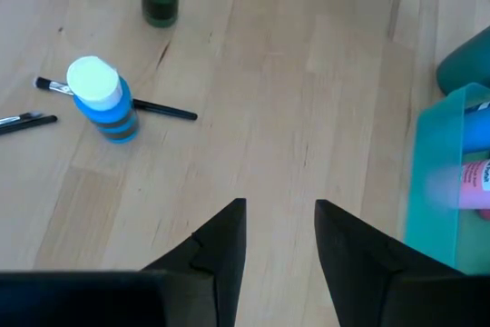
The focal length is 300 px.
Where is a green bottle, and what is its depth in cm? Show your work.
Location: (163, 13)
Edge pixels: (142, 13), (177, 13)
Apparent size = 177 - 142 = 35 px
Real size ≈ 3.1 cm
Distance = focal length · real size / apparent size = 300 · 3.1 / 35 = 26.6 cm
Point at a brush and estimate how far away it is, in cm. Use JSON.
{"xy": [44, 84], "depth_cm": 24.5}
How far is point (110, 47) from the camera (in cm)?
26.9
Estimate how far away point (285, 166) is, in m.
0.300
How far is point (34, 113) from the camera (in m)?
0.242
